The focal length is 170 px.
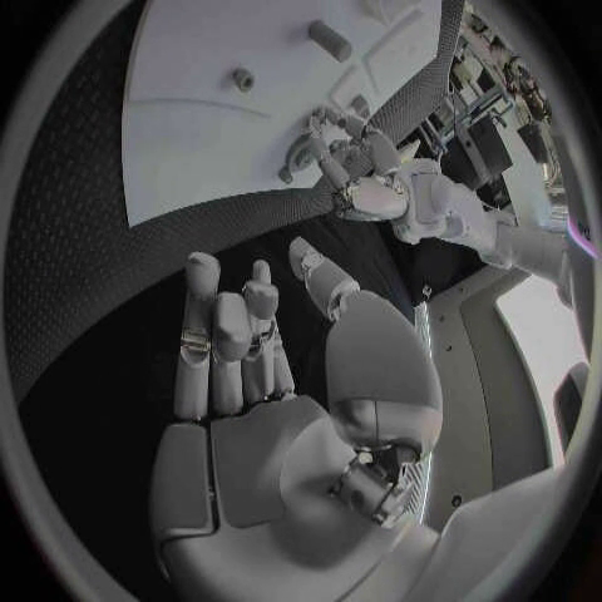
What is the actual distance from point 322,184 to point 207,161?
37.0 centimetres

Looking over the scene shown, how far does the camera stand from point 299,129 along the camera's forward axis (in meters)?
0.19

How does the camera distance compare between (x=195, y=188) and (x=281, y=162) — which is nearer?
(x=195, y=188)

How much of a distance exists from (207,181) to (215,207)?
0.06 metres

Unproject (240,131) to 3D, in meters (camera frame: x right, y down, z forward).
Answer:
(-0.059, -0.142, 0.137)

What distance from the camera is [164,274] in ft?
0.78

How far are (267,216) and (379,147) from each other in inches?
10.77

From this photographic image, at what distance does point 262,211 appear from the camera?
0.34 metres

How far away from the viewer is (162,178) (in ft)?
0.37

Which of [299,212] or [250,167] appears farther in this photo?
[299,212]

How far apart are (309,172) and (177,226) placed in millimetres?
270

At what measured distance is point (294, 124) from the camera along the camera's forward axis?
0.17m

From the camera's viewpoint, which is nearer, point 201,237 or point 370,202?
point 370,202

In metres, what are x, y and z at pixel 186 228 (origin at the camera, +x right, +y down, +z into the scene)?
(-0.162, -0.083, 0.207)

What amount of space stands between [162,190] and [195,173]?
3.8 cm

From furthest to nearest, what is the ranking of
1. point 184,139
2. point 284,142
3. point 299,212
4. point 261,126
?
point 299,212 → point 284,142 → point 261,126 → point 184,139

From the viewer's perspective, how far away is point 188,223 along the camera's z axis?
203 mm

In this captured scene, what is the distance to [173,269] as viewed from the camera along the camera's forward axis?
0.25 metres

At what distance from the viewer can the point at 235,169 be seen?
0.18 metres

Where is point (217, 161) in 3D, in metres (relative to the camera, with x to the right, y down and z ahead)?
(-0.088, -0.123, 0.150)

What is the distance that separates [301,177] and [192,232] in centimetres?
23.2

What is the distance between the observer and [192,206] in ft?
0.60

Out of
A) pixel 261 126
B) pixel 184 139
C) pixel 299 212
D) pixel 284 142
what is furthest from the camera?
pixel 299 212
